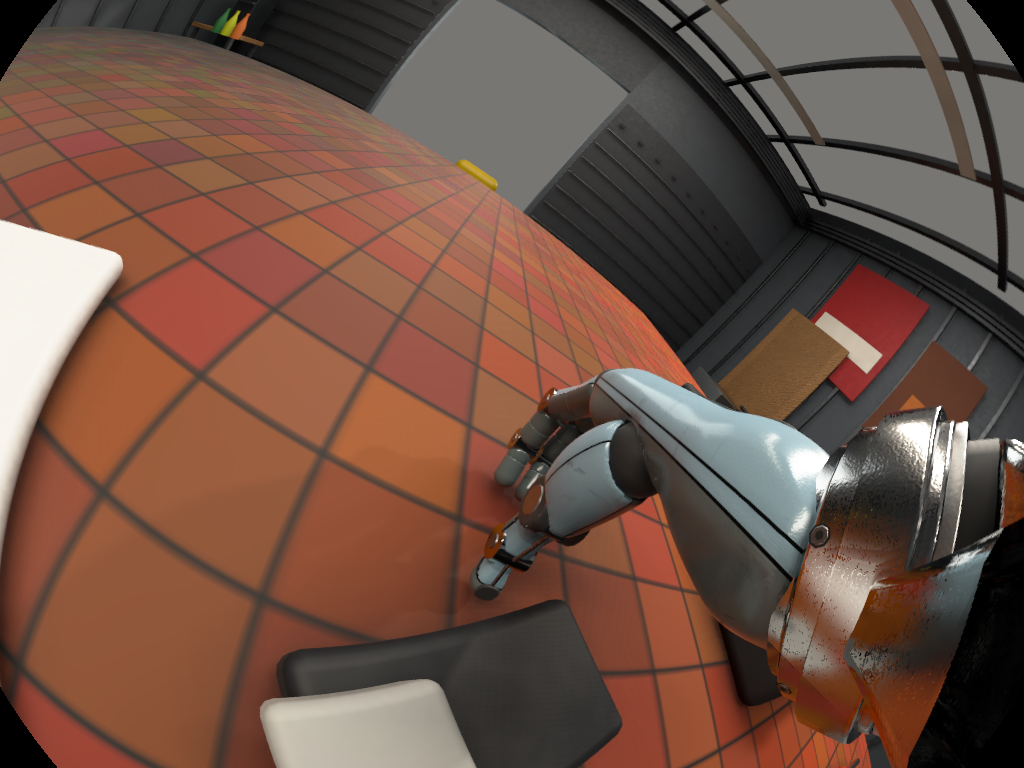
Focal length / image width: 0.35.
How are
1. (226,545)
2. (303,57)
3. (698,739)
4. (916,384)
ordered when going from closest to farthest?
(226,545) → (698,739) → (916,384) → (303,57)

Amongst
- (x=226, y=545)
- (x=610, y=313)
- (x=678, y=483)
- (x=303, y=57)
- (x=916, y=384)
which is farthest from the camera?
(x=303, y=57)

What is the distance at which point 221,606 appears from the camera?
0.080 meters

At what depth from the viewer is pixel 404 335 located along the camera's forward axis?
0.921 feet

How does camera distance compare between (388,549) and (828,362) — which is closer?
(388,549)

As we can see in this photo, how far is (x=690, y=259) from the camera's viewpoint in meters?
4.584

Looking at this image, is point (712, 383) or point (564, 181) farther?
point (564, 181)

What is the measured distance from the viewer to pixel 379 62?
2997mm

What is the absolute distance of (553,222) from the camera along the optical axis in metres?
4.350

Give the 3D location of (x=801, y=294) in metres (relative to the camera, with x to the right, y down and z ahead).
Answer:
(3.946, -1.220, 3.667)

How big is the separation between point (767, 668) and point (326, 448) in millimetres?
387

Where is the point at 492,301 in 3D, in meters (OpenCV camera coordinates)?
(-0.026, -0.111, 0.472)

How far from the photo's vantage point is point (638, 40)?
2.847 metres

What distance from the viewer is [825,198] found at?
10.931 feet

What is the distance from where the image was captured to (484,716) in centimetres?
8.3

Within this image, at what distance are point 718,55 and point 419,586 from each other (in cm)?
549.6

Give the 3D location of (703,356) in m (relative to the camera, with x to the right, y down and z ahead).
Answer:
(2.899, -0.416, 4.893)

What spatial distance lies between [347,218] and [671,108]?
5074mm

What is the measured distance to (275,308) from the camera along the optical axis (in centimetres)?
20.0

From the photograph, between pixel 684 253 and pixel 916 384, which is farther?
pixel 684 253

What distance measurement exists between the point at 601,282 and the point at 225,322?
179.5 centimetres

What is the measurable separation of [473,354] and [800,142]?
555.6cm

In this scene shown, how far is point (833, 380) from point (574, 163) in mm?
4016
